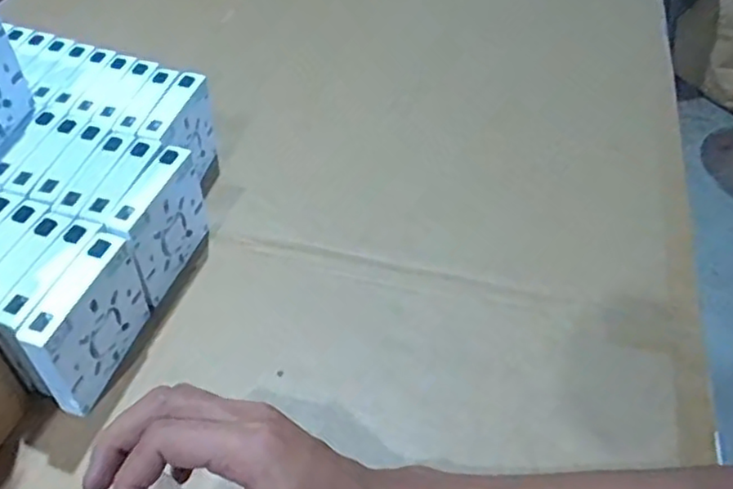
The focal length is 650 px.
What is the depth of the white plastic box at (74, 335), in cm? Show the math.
Edges: (134, 263), (42, 381)
True span ≈ 9.6 cm
Span in the image = √((134 - 42)² + (381 - 263)²) = 150 px
Depth = focal length × true span / span in the image = 650 × 9.6 / 150 = 41.6 cm
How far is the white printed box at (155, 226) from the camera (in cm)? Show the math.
Edges: (176, 146), (155, 306)
True span ≈ 12.0 cm
Span in the image = √((176 - 155)² + (306 - 146)²) = 161 px
Depth = focal length × true span / span in the image = 650 × 12.0 / 161 = 48.4 cm
